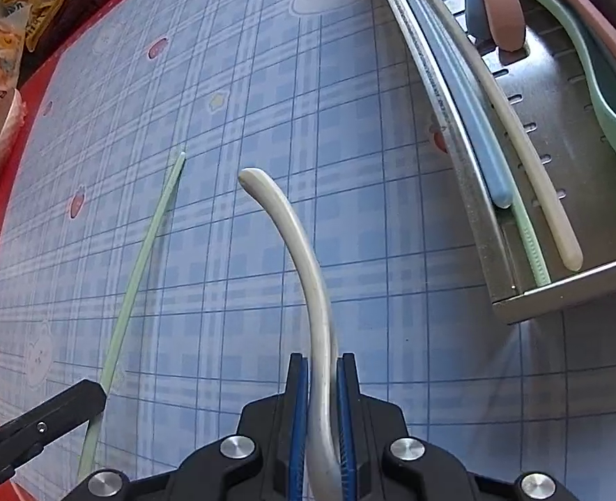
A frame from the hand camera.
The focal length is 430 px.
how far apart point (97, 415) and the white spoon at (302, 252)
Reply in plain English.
Point (97, 415) and the white spoon at (302, 252) sit about 14.8 centimeters from each other.
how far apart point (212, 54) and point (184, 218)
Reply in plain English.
Point (212, 54) and point (184, 218) sit about 13.6 centimeters from each other.
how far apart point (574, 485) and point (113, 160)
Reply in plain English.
Point (574, 485) and point (113, 160) sit about 36.8 centimeters from each other.
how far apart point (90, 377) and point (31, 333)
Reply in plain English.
Point (90, 377) and point (31, 333) sit about 13.0 centimeters from each other.
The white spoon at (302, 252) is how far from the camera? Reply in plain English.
In this image, the depth of the white spoon at (302, 252) is roughly 13.6 centimeters.
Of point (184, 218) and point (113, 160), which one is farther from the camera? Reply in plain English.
Of point (113, 160) and point (184, 218), the one with the larger depth is point (113, 160).
